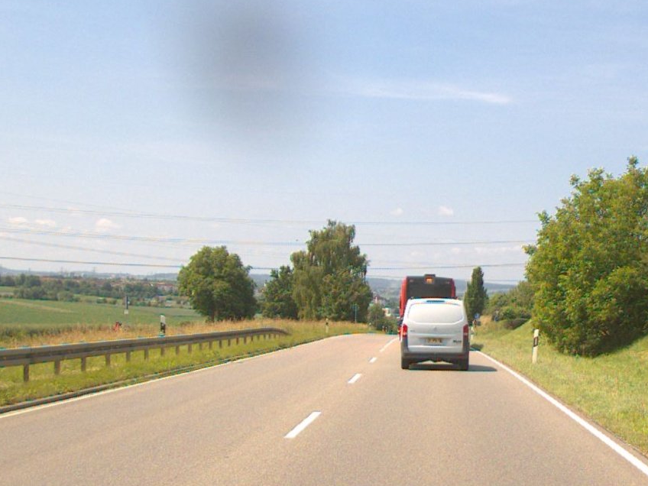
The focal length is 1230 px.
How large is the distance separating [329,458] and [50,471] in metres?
2.74

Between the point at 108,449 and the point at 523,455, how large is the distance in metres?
4.48

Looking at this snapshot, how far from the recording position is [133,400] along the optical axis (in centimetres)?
2117

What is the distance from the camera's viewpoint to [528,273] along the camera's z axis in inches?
2028

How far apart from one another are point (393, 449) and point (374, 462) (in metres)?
1.13

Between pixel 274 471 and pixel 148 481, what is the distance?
125cm

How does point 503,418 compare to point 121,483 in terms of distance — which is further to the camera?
point 503,418

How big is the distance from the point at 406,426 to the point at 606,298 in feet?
111

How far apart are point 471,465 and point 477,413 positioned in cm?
633

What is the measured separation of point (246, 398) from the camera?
21528mm

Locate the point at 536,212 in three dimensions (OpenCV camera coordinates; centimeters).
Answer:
(907, -127, 5215)

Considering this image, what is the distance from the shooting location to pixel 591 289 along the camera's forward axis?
160ft

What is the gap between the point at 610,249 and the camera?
48500 millimetres

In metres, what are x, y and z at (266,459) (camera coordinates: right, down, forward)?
(-0.58, 2.10, 12.65)

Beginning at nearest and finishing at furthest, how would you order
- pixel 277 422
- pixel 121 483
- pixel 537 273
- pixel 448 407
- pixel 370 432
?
1. pixel 121 483
2. pixel 370 432
3. pixel 277 422
4. pixel 448 407
5. pixel 537 273

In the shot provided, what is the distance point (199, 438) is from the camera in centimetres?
1484

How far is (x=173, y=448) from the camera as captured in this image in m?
13.8

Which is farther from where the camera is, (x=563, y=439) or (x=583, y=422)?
(x=583, y=422)

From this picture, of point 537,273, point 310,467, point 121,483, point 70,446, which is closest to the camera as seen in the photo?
point 121,483

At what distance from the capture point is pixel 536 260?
167 feet

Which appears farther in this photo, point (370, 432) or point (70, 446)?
point (370, 432)

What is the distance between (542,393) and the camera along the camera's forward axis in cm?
2306

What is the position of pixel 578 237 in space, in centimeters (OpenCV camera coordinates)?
(1025, -25, 4913)
